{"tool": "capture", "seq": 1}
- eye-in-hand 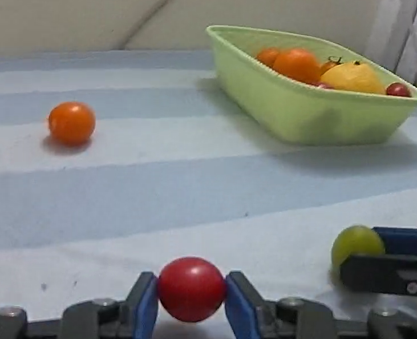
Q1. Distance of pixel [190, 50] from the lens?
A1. 0.536 m

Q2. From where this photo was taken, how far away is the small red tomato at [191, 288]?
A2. 0.142 m

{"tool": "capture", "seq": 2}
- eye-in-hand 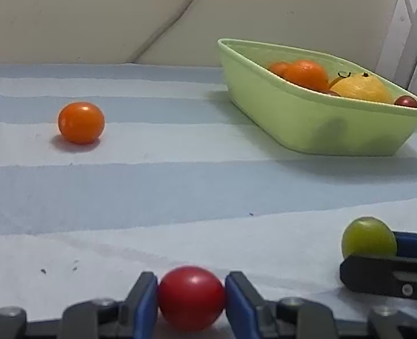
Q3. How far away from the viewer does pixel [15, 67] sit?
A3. 0.408 m

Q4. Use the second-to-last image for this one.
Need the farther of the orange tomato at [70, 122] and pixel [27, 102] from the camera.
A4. Pixel [27, 102]

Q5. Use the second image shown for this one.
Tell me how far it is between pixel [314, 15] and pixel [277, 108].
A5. 0.334 m

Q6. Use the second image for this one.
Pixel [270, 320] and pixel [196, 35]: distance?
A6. 0.471 m

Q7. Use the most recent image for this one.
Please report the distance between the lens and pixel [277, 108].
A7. 0.327 m

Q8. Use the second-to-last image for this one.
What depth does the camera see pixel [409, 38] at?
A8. 0.658 m

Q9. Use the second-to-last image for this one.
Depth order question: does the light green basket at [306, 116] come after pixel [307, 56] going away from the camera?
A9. No

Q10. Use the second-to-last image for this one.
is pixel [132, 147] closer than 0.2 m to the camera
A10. No

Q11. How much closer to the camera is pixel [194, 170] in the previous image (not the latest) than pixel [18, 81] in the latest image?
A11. 0.097 m

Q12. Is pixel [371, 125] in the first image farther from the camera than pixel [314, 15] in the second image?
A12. No

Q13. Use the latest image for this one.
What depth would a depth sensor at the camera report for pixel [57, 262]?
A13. 0.178 m

